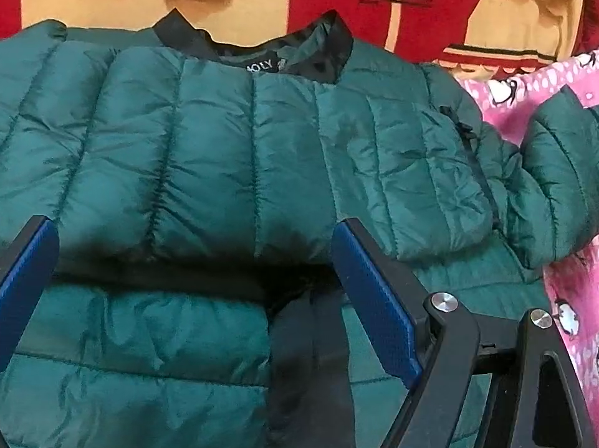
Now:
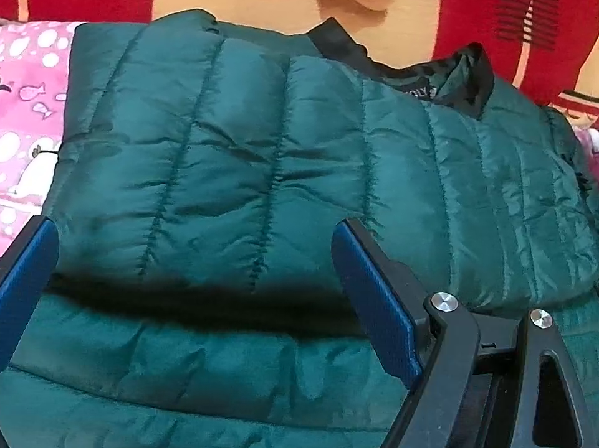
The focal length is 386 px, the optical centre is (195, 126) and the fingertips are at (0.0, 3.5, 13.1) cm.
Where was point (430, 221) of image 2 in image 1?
[236, 181]
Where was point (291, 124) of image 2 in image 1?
[102, 106]
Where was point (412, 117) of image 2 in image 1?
[233, 88]
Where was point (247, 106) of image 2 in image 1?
[63, 95]
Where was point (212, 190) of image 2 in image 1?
[26, 167]
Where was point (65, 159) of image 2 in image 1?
out of view
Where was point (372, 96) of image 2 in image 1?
[191, 73]
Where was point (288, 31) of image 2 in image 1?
[137, 27]
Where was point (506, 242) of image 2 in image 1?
[346, 198]
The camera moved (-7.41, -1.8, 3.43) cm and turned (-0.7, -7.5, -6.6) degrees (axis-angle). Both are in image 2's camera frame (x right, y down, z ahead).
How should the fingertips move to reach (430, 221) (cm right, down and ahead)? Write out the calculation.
In image 1: (236, 181)
Lens distortion: too large to triangulate
Depth ≈ 16.2 cm
Right of the camera ≈ 11.7 cm
Down from the camera ≈ 4.8 cm
From the fingertips = (right, down, depth) - fingertips = (11.7, 4.8, 16.2) - (0.0, 3.5, 13.1) = (11.7, 1.3, 3.1) cm
Would the fingertips close on that exact spot? no
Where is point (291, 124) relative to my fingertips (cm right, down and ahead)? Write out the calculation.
In image 1: (102, 106)
Lens distortion: small
Corrected for the turn = (102, 106) rotated by (0.7, 7.5, 6.6) degrees = (157, 94)
Disparity in x = 157 - 291 = -134 px
Pixels from centre = 157 - 195 = -38 px
Depth = (focal length * move right - pixels from centre * move ahead) / disparity = (386 * (-7.41) - (-38) * 3.43) / (-134) = (-2860.26 - (-130.34)) / (-134) = -2729.92 / (-134) = 20.4 cm
Right of the camera = (x - centre x) * depth / focal length = (291 - 195) * 20.4 / 386 = 5.1 cm
Down from the camera = (y - centre y) * depth / focal length = (124 - 126) * 20.4 / 386 = -0.1 cm
From the fingertips = (right, down, depth) - fingertips = (5.1, -0.1, 20.4) - (0.0, 3.5, 13.1) = (5.1, -3.6, 7.3) cm
Would the fingertips close on that exact spot? no
